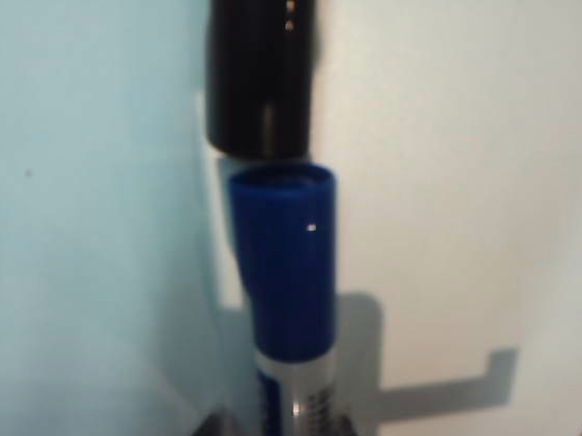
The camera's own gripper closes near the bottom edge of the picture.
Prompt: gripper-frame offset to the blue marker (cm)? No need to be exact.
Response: right by 0 cm, up by 5 cm, forward by 0 cm

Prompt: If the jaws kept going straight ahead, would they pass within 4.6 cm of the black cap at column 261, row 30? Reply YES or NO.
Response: NO

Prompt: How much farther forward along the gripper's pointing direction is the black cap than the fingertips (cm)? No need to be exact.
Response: about 1 cm

